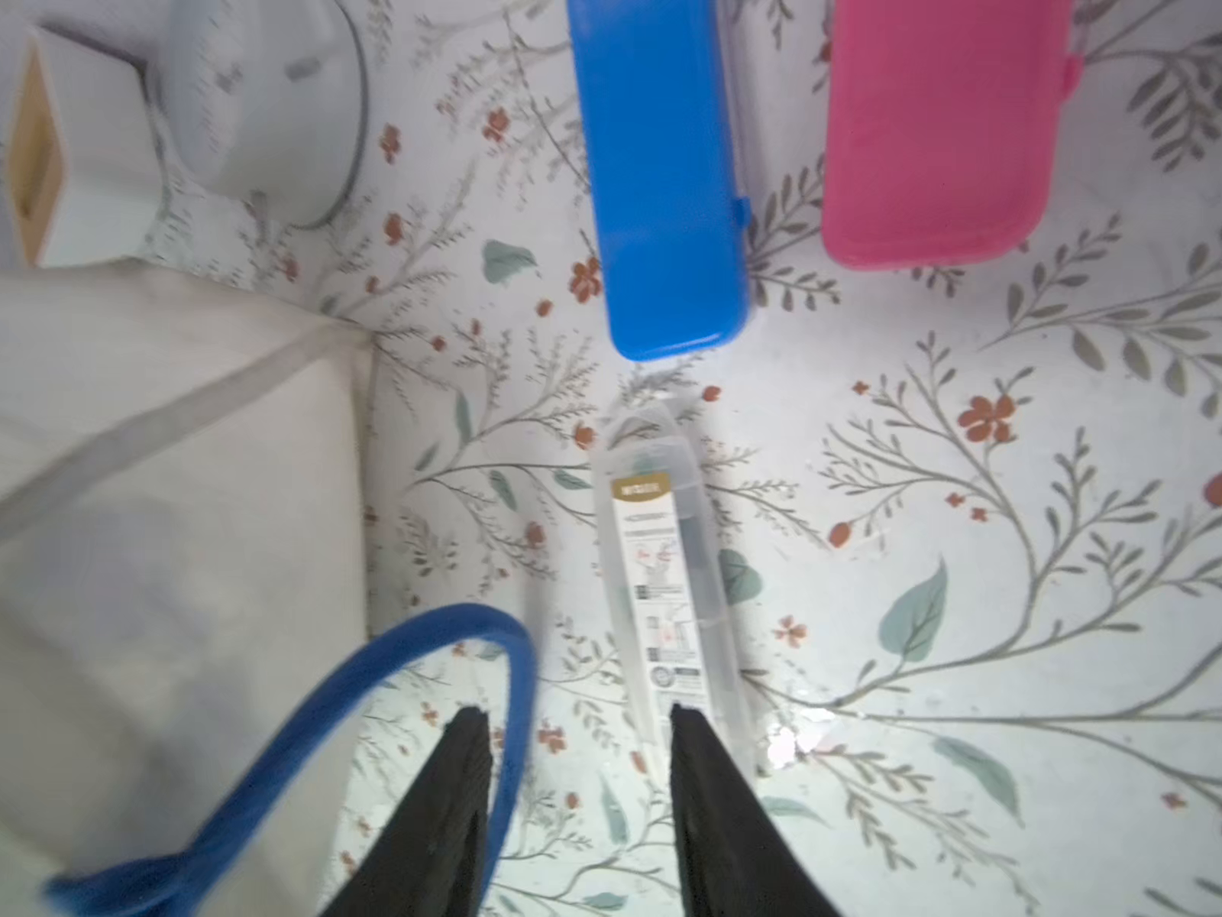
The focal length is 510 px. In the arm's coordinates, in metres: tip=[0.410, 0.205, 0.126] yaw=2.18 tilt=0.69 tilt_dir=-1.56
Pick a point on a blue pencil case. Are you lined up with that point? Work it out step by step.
Blue pencil case: at (668, 176)
Where the gripper would land if lowered vertically: (756, 574)
Error right in the image ≈ -0.029 m
Error up in the image ≈ 0.130 m
Image right, in the arm's axes = (cos(yaw), sin(yaw)) = (cos(2.18), sin(2.18)) = (-0.572, 0.820)
Image up, in the arm's axes = (-sin(yaw), cos(yaw)) = (-0.820, -0.572)
Move = error right × image right + error up × image up = -0.029 × (-0.572, 0.820) + 0.130 × (-0.820, -0.572) = (-0.090, -0.098) m
Goal = tip + move = (0.410, 0.205) + (-0.090, -0.098) = (0.320, 0.107) m
Length of the move = √((-0.090)² + (-0.098)²) = 0.133 m
Lined up (within 0.02 m)? 0.133 ≥ 0.02, so no
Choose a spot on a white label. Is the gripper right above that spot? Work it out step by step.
White label: at (661, 573)
Where the gripper would land if lowered vertically: (756, 574)
Error right in the image ≈ -0.029 m
Error up in the image ≈ -0.001 m
Image right, in the arm's axes = (cos(yaw), sin(yaw)) = (cos(2.18), sin(2.18)) = (-0.572, 0.820)
Image up, in the arm's axes = (-sin(yaw), cos(yaw)) = (-0.820, -0.572)
Move = error right × image right + error up × image up = -0.029 × (-0.572, 0.820) + (-0.001) × (-0.820, -0.572) = (0.017, -0.023) m
Goal = tip + move = (0.410, 0.205) + (0.017, -0.023) = (0.427, 0.182) m
Length of the move = √(0.017² + (-0.023)²) = 0.029 m
Lined up (within 0.02 m)? 0.029 ≥ 0.02, so no
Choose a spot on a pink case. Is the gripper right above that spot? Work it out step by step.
Pink case: at (947, 134)
Where the gripper would land if lowered vertically: (756, 574)
Error right in the image ≈ 0.049 m
Error up in the image ≈ 0.123 m
Image right, in the arm's axes = (cos(yaw), sin(yaw)) = (cos(2.18), sin(2.18)) = (-0.572, 0.820)
Image up, in the arm's axes = (-sin(yaw), cos(yaw)) = (-0.820, -0.572)
Move = error right × image right + error up × image up = 0.049 × (-0.572, 0.820) + 0.123 × (-0.820, -0.572) = (-0.129, -0.030) m
Goal = tip + move = (0.410, 0.205) + (-0.129, -0.030) = (0.281, 0.175) m
Length of the move = √((-0.129)² + (-0.030)²) = 0.132 m
Lined up (within 0.02 m)? 0.132 ≥ 0.02, so no
